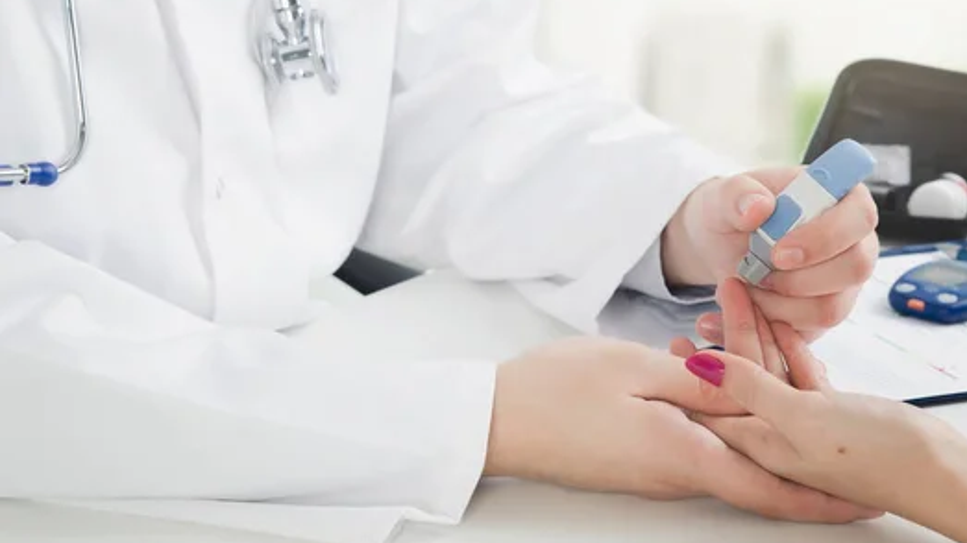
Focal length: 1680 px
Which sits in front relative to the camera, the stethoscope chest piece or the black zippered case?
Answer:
The stethoscope chest piece
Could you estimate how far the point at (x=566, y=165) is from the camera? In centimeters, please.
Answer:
About 113.2 centimetres
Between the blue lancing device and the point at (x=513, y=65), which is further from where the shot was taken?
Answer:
The point at (x=513, y=65)
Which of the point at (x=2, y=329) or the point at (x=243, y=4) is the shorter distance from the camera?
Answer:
The point at (x=2, y=329)
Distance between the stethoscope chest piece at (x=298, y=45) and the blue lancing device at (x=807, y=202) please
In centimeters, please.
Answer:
About 34.4 centimetres
